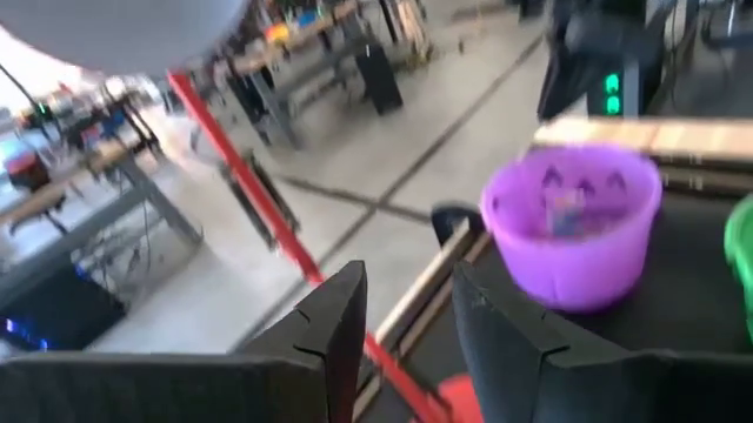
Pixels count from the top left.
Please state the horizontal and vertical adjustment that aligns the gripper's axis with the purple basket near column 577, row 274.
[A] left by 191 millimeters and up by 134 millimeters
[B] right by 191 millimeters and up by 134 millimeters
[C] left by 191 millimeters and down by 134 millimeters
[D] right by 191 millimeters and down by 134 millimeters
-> D
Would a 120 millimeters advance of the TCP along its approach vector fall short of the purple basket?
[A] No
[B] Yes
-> B
